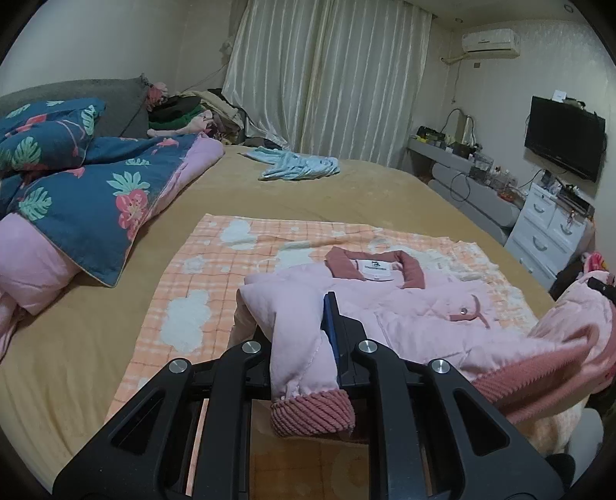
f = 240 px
- In terms of distance from the camera, does the pink padded jacket @ (404, 307) exceed the orange checked blanket @ (215, 269)?
= no
- In terms of distance from the camera, does the light blue garment @ (296, 166) exceed the point at (119, 285)?
= yes
- In terms of distance from the camera, does the curtains @ (327, 76) exceed the point at (335, 198)?
= yes
- In terms of distance from the camera, does the point at (157, 228) exceed the point at (315, 334)?
= yes
- In terms of distance from the camera, does the point at (430, 163) exceed the point at (416, 311)?
= yes
- Please estimate how far the curtains @ (327, 76) lies from the point at (315, 334). Measure in cm.
= 281.5
- Camera-to-point at (162, 313) range (cm)?
= 37.2
- What is the direct line distance between the orange checked blanket @ (215, 269) and the light blue garment @ (296, 166) (cm)?
= 78.9
